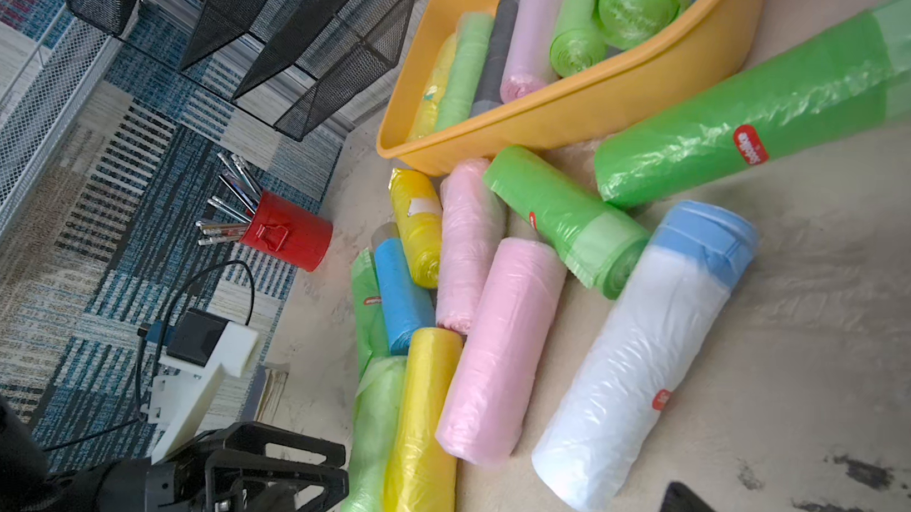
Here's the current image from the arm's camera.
Does the pale pink roll at (488, 396) measure wider than 1.4 inches across? Return a boolean.
=> True
What is the Euclidean distance between the pale pink roll at (488, 396) and the light green roll at (477, 23)?
=> About 13.9 inches.
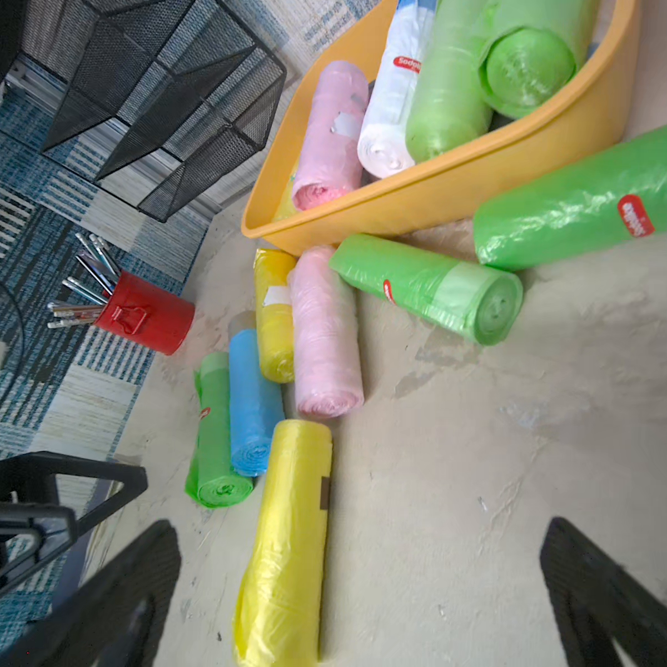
Does the green roll at (469, 297) measure wider than 2.8 inches across? Return a boolean.
=> False
What is the Euclidean distance between the green roll at (469, 297) and the pink roll at (328, 385)?
=> About 4.4 inches.
